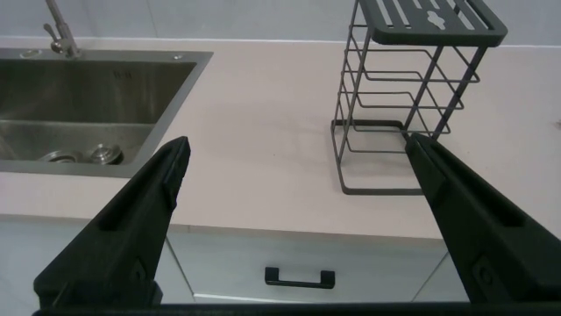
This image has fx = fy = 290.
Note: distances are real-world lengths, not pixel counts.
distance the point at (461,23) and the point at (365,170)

20.4 cm

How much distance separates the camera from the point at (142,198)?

9.2 cm

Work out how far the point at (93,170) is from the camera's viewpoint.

40.2 cm

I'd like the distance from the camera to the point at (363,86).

58.4 cm

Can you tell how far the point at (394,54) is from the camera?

69.9 cm

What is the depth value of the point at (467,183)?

9.5 cm

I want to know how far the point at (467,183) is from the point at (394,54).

69.7 cm

